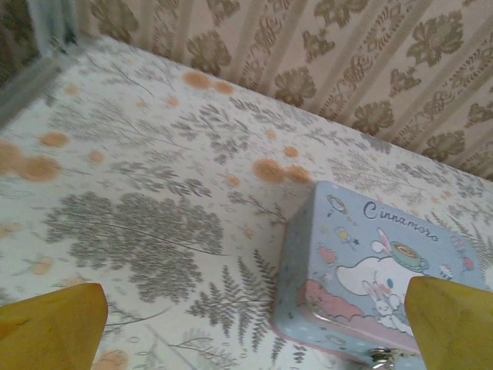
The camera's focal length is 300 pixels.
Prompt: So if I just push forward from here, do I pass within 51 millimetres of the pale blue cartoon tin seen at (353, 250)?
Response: No

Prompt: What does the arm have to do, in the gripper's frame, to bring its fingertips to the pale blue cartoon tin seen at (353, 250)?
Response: Right: 83 millimetres; down: 83 millimetres; forward: 129 millimetres

